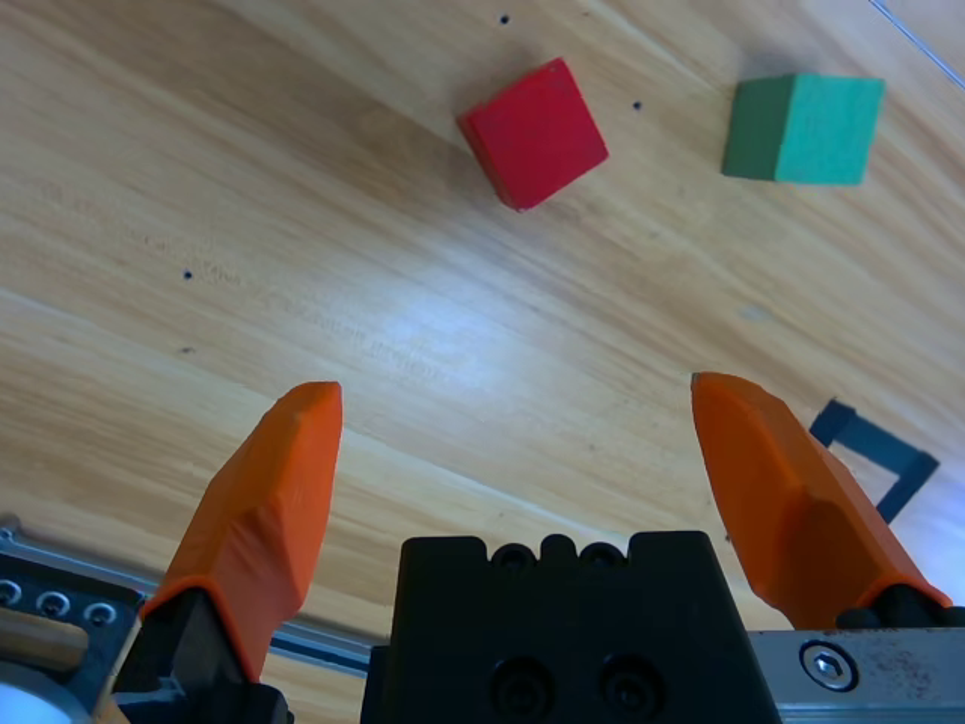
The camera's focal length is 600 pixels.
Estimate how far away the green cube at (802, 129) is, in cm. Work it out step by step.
True span ≈ 4.0 cm
Endpoints: (799, 183), (807, 75)
Apparent span = sqrt((807 - 799)^2 + (183 - 75)^2) = 108 px
Depth = focal length * true span / apparent span = 600 * 4.0 / 108 = 22.2 cm
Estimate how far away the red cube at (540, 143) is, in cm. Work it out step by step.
True span ≈ 4.0 cm
Endpoints: (508, 87), (564, 186)
Apparent span = sqrt((564 - 508)^2 + (186 - 87)^2) = 114 px
Depth = focal length * true span / apparent span = 600 * 4.0 / 114 = 21.1 cm
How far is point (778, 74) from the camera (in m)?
0.262
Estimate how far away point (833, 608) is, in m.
0.091
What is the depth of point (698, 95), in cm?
26.0
